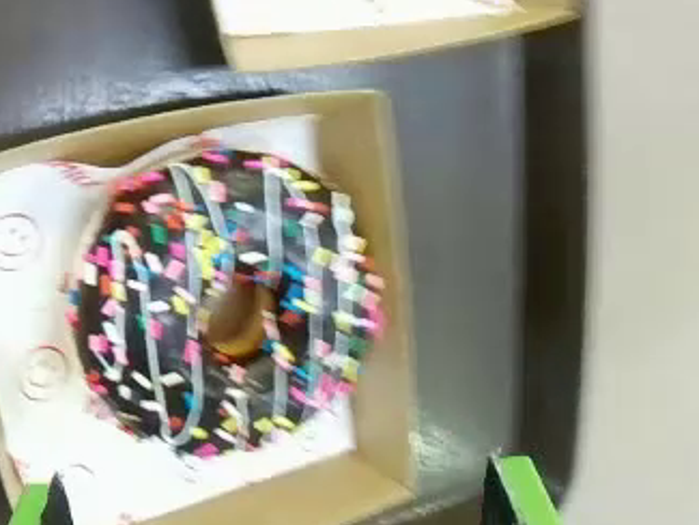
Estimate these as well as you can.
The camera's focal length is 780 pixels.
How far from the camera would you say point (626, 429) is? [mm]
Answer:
The depth is 382 millimeters.
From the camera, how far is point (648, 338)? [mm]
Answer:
It's roughly 372 millimeters from the lens.
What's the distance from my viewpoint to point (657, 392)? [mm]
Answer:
Roughly 387 millimeters.
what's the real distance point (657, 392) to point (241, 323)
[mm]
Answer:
Around 255 millimeters, point to point.
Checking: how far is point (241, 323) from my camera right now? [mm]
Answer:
That's 232 millimeters.
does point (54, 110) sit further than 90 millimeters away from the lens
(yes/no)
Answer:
Yes.
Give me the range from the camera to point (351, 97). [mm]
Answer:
229 millimeters, roughly.
